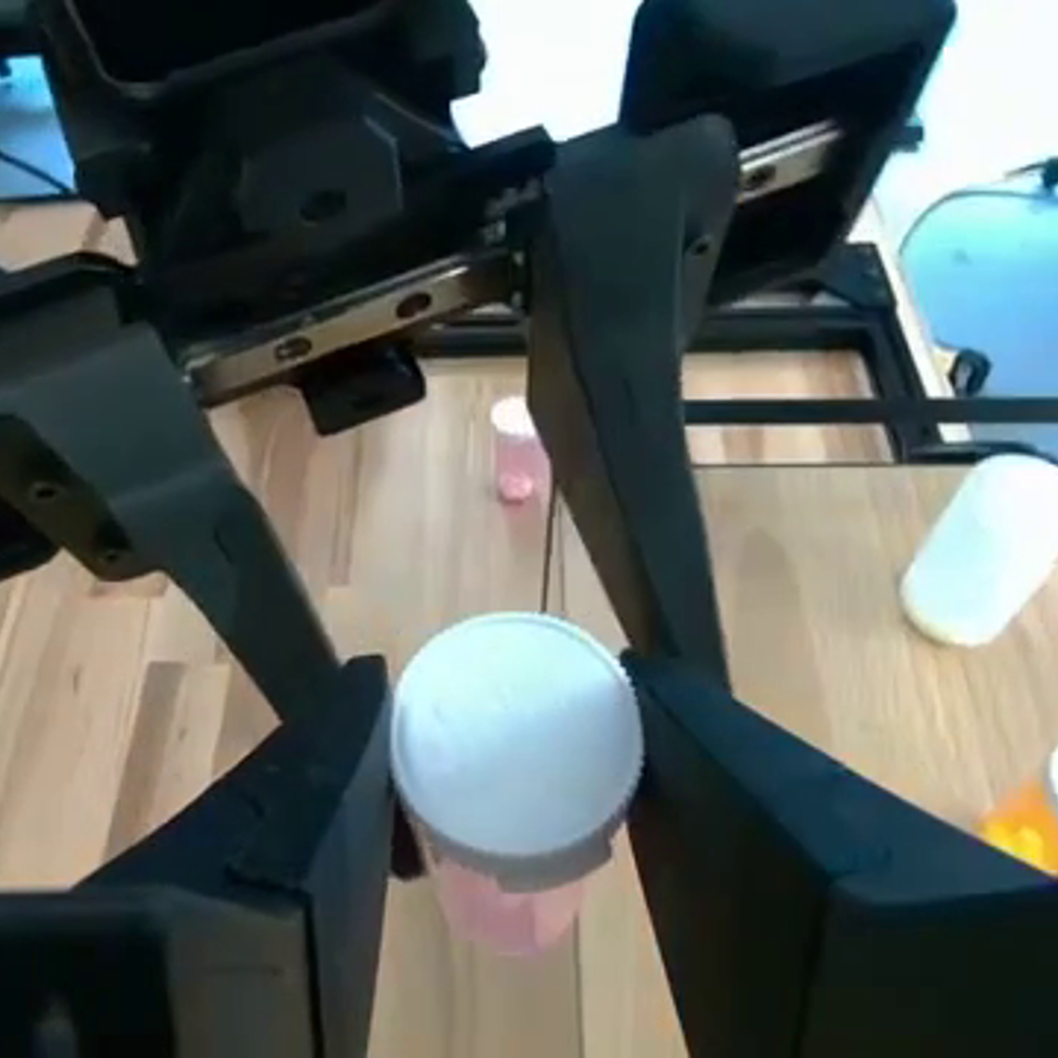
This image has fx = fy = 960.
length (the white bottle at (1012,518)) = 2.5 inches
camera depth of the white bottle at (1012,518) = 10.5 inches
